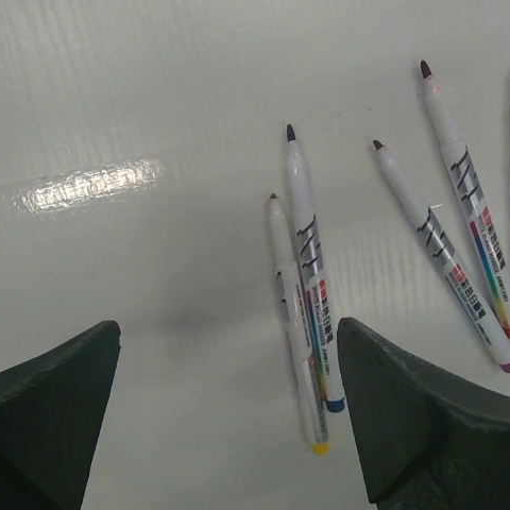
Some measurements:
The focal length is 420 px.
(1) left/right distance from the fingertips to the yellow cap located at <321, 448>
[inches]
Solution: right 1.7 inches
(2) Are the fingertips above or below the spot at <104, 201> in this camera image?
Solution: below
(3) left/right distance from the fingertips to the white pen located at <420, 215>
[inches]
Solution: right 3.2 inches
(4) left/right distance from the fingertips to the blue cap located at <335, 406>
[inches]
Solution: right 2.0 inches
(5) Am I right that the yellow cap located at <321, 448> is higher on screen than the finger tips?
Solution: no
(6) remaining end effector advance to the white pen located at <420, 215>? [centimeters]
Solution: about 5.2 centimeters
